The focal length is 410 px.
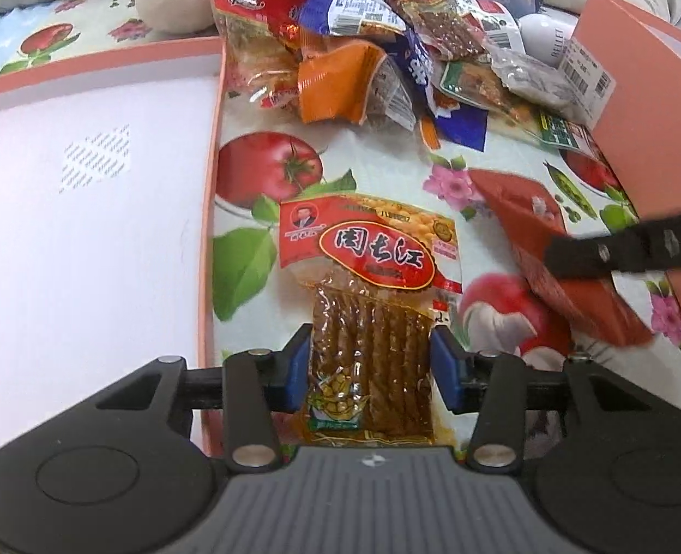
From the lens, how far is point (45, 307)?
16.5 centimetres

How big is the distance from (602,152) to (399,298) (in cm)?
26.3

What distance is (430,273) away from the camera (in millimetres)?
169

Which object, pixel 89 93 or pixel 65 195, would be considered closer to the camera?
pixel 65 195

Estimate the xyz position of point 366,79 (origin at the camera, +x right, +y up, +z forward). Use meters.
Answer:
(0.015, 0.121, 0.232)

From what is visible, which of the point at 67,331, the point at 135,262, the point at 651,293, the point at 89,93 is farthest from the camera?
the point at 89,93

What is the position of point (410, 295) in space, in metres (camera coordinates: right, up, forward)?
(0.028, -0.007, 0.161)

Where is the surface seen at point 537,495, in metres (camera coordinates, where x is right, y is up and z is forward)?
(0.029, -0.034, 0.050)

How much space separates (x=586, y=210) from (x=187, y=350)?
260 mm

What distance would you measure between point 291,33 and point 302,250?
208mm

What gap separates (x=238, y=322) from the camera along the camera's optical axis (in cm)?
17.7

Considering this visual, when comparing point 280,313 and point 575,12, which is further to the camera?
point 575,12

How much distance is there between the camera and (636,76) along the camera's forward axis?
22.5cm

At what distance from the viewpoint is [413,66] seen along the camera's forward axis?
0.249 meters

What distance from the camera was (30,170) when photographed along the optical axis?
0.680 ft

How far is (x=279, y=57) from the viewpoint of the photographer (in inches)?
10.76

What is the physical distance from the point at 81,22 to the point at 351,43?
34.9 cm

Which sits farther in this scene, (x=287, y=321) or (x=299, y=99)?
(x=299, y=99)

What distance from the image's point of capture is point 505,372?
89 millimetres

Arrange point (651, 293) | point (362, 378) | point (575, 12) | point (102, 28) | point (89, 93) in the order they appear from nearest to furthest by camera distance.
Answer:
point (362, 378) → point (651, 293) → point (89, 93) → point (102, 28) → point (575, 12)

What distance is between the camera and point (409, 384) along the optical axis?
0.138 m

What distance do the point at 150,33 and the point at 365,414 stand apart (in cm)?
38.0
